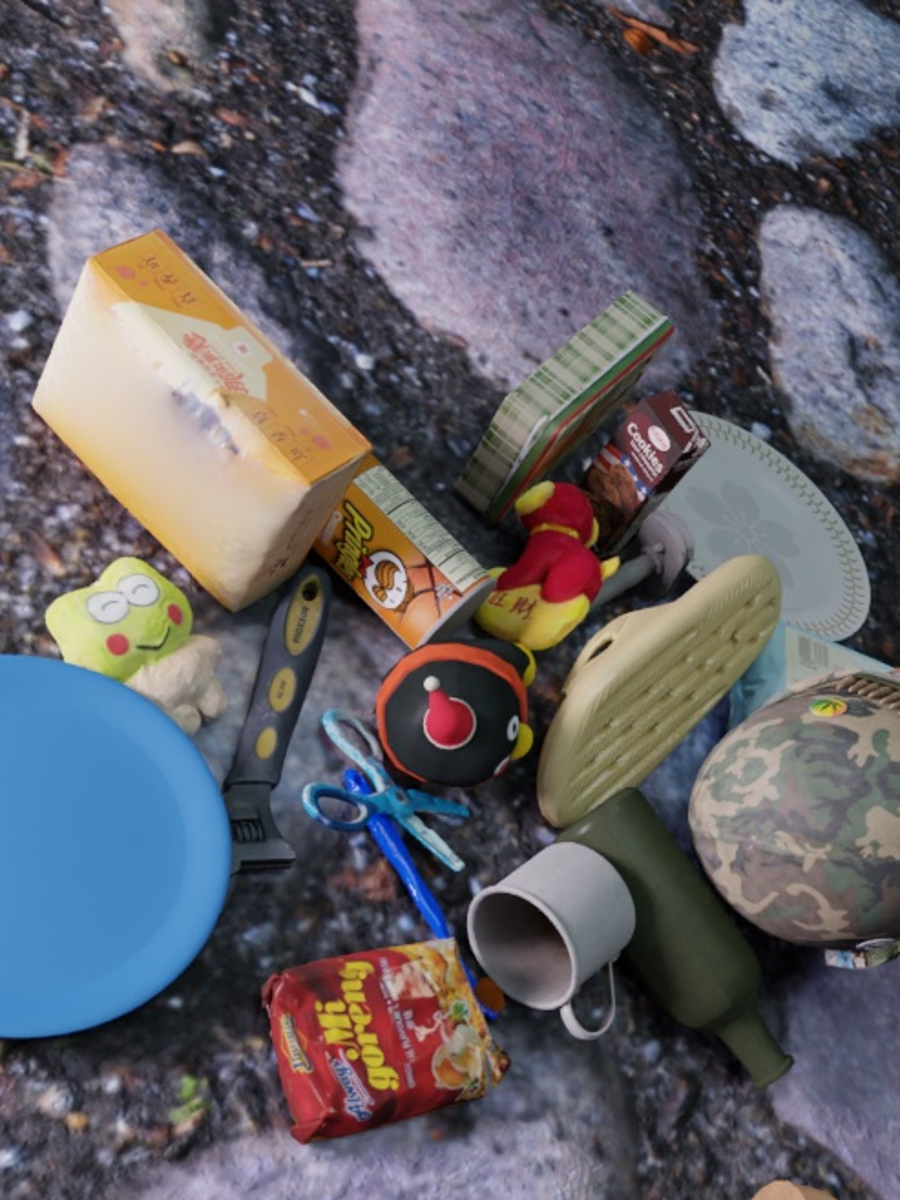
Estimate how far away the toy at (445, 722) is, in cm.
105.8
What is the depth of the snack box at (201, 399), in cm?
105.3
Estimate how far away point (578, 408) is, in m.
1.248
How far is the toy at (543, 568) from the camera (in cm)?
118.7
